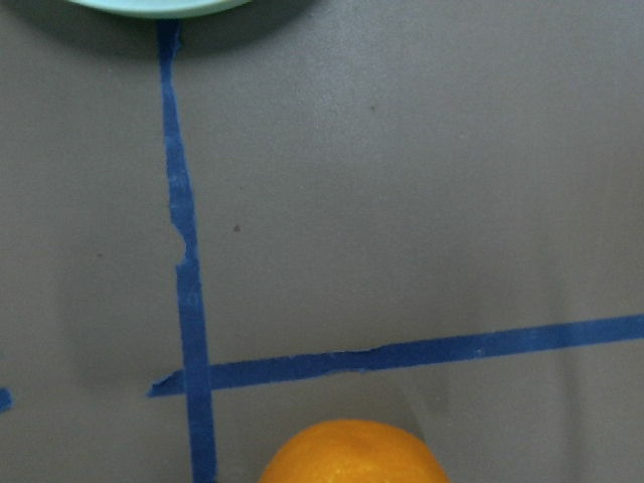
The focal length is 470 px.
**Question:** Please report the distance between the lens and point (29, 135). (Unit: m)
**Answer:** Depth: 0.186 metres.

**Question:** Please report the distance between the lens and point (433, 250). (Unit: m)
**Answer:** Depth: 0.189 metres.

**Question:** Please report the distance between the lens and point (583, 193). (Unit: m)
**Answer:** Depth: 0.192 metres.

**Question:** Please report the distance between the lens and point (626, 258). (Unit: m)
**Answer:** Depth: 0.191 metres.

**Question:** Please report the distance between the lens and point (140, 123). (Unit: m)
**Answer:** Depth: 0.188 metres.

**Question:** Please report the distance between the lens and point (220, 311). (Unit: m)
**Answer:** Depth: 0.184 metres.

